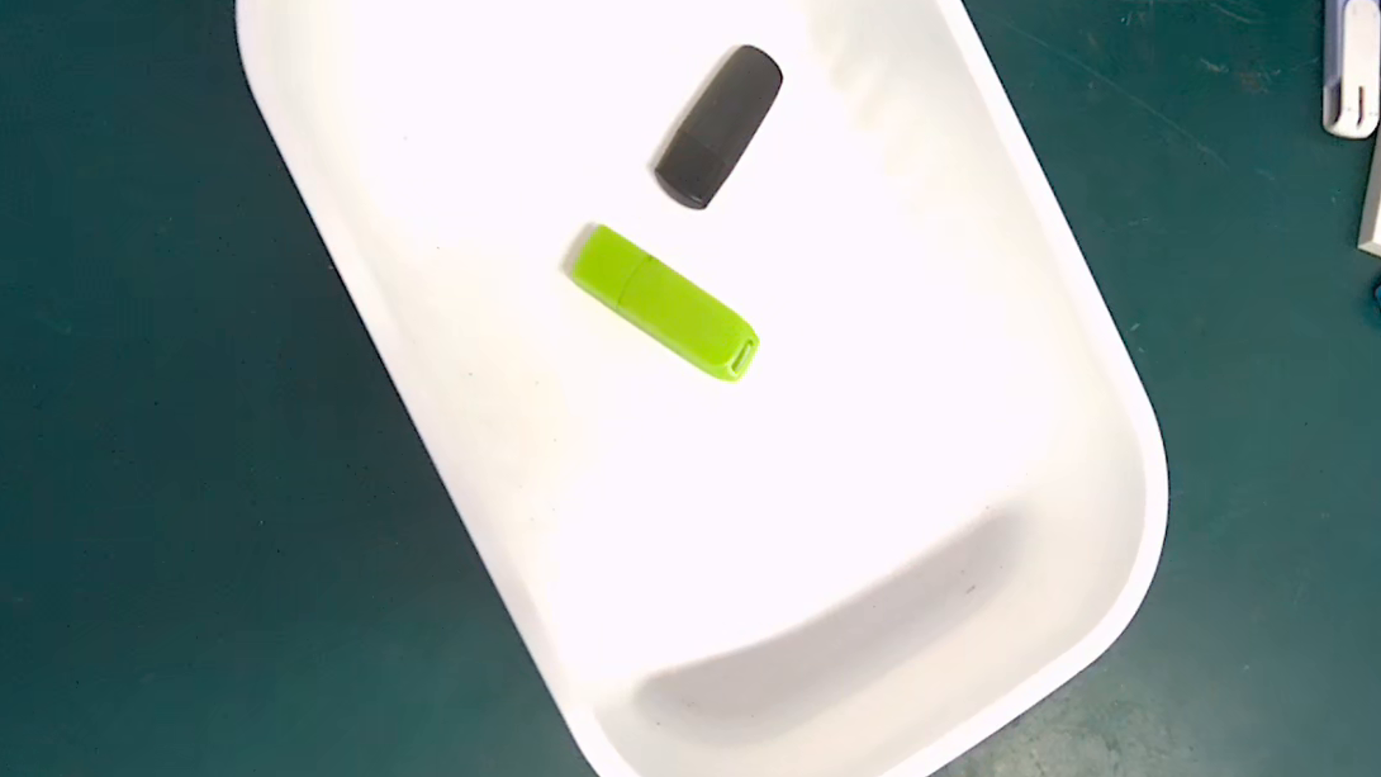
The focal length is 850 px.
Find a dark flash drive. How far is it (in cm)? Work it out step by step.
Position in the image: (740, 95)
Edges: (673, 196), (767, 55)
Apparent size = √((767 - 673)² + (196 - 55)²) = 169 px
Real size ≈ 5.2 cm
Depth = focal length · real size / apparent size = 850 · 5.2 / 169 = 26.2 cm
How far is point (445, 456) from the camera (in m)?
0.184
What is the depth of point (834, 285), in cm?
26.7
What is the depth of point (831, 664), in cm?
25.2
